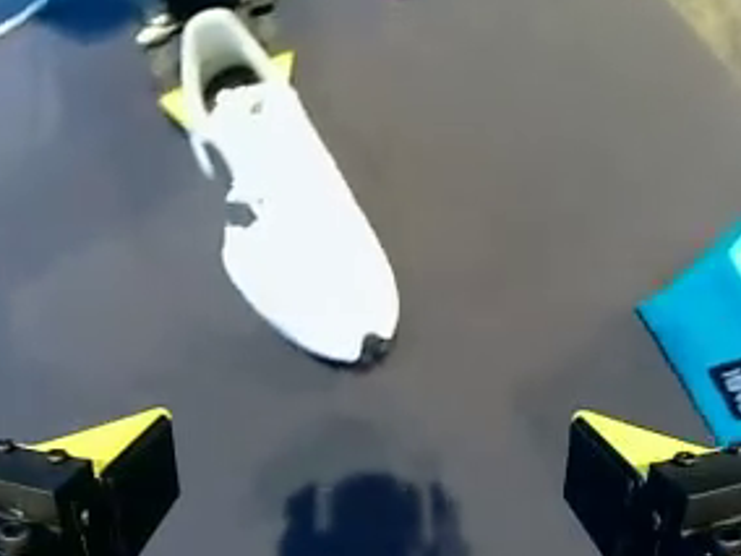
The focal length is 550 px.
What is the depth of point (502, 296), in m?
0.44
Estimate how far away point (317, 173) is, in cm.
39.2
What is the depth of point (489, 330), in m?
0.43
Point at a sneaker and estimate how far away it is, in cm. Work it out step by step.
Location: (306, 259)
Edge pixels: (225, 221), (332, 162)
Apparent size = √((332 - 225)² + (221 - 162)²) = 122 px
Actual size ≈ 9.1 cm
Distance from the camera = focal length · actual size / apparent size = 550 · 9.1 / 122 = 41.0 cm
